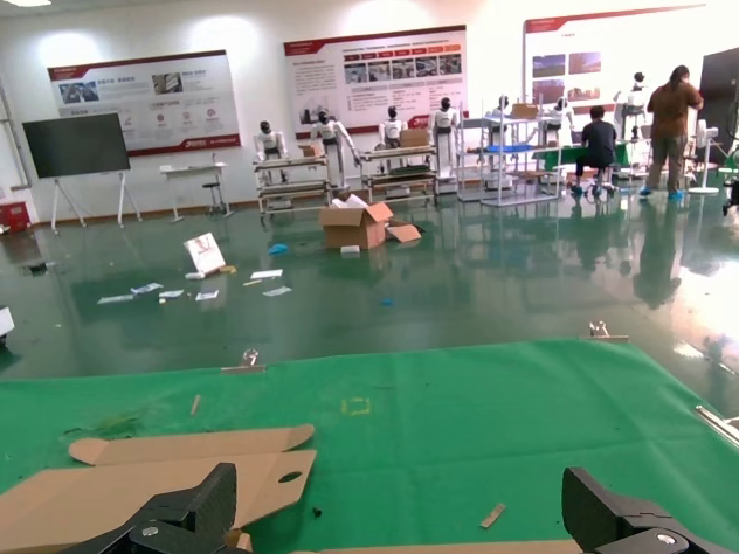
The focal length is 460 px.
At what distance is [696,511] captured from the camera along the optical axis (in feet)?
1.340

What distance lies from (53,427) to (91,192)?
6.886 m

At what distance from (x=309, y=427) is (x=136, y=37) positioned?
6.982m

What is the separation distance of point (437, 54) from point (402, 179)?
176.3cm

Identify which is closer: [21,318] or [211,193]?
[21,318]

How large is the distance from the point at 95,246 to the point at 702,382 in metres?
6.032

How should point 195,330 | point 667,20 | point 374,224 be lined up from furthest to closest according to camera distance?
point 667,20
point 374,224
point 195,330

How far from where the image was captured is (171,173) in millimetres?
6404

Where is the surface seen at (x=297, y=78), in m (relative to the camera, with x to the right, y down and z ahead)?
(-0.980, -2.702, 6.253)

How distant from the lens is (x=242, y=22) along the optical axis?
6006 mm

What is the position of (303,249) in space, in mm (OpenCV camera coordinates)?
(-686, -284, 4781)

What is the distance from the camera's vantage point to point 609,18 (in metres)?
6.080

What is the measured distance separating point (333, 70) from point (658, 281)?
4.877 meters

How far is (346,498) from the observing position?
0.467 meters

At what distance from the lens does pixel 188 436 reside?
1.934ft

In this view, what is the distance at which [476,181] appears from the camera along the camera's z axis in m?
6.560

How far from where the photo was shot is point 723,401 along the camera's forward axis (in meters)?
1.895

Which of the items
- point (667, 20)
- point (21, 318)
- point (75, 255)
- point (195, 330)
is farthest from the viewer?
point (667, 20)

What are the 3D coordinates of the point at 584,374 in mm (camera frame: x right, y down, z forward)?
(304, 139, 643)

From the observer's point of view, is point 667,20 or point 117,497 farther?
point 667,20

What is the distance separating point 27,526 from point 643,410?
2.178 feet

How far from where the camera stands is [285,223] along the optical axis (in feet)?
19.844

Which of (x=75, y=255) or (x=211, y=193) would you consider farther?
(x=211, y=193)
